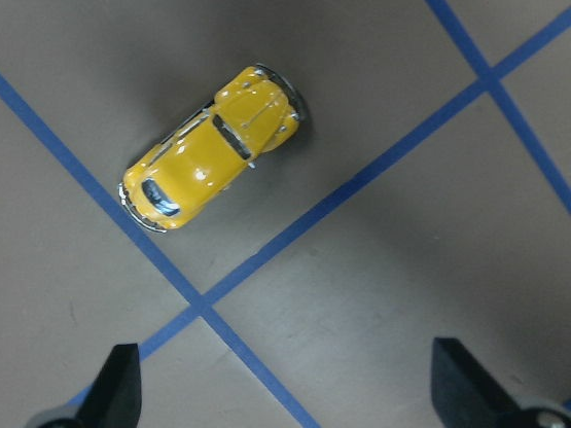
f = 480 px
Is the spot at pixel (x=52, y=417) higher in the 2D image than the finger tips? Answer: No.
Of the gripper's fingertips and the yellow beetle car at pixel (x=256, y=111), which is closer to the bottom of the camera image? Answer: The gripper's fingertips are nearer the bottom of the camera image than the yellow beetle car at pixel (x=256, y=111).
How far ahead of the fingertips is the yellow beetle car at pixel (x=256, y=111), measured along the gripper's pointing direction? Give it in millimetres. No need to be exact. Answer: Around 123 millimetres forward.
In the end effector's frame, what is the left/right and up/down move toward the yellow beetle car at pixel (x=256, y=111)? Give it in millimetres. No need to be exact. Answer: It's 6 millimetres left and 85 millimetres up.
